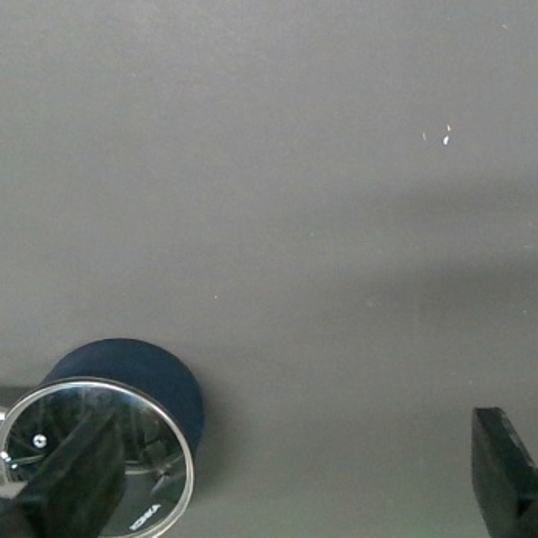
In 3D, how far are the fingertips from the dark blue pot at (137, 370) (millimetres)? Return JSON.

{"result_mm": 413}

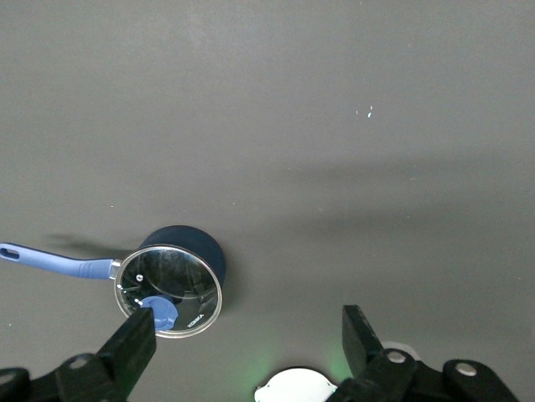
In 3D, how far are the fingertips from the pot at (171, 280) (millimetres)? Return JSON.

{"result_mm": 380}

